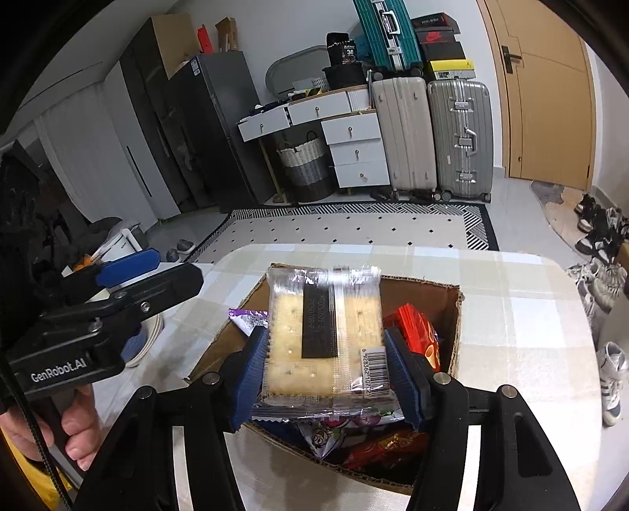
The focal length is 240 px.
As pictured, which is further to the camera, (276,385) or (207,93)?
(207,93)

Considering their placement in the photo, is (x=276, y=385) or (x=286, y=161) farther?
(x=286, y=161)

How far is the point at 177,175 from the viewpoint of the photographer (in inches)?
84.00

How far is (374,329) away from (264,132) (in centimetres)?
179.1

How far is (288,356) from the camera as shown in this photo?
111 millimetres

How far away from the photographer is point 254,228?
1776mm

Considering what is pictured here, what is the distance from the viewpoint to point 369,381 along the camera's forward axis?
10.4 cm

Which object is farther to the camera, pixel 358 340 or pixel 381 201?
pixel 381 201

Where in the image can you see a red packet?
[417, 334]

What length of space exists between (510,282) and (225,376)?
0.36 m

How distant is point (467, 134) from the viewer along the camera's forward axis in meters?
1.05

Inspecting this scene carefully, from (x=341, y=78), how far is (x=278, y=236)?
1137 millimetres

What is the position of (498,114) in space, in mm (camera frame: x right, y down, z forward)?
(1264, -1147, 1132)

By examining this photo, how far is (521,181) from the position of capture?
1.38 meters

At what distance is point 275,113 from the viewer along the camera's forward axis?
1.38 metres

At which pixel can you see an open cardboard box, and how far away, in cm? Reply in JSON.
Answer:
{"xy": [419, 291], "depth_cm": 19.3}

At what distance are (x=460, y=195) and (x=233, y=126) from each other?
1732 mm

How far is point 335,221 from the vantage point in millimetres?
1556

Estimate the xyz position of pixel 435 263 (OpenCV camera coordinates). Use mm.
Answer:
(165, -13, 337)
